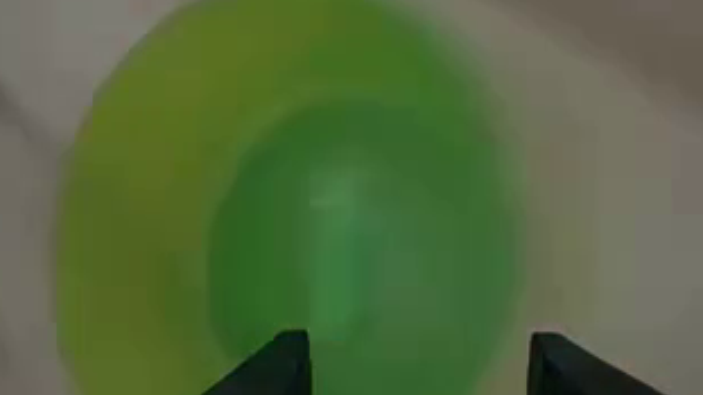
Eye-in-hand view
From this vantage point, how far off is pixel (505, 129)? Tell me briefly.
Answer:
Somewhere near 7.0 in.
Give the depth of pixel (387, 111) relative to the camera. Tell me briefly.
Answer:
7.6 in.
Need depth of pixel (19, 220) from the camera. Tell me briefly.
Answer:
Depth: 10.0 in.
Give me the range from the camera to pixel (622, 335). Answer in a sentence.
Answer:
I'd estimate 6.2 in.
Report the depth value at pixel (114, 253). Tell me briefly.
Answer:
8.5 in from the camera.
Estimate the camera's range to pixel (141, 152). Answer in a sentence.
Answer:
Pixel (141, 152) sits about 8.5 in away.
Depth reading at pixel (213, 278)? Answer in a sentence.
Answer:
The camera is 8.3 in from pixel (213, 278).
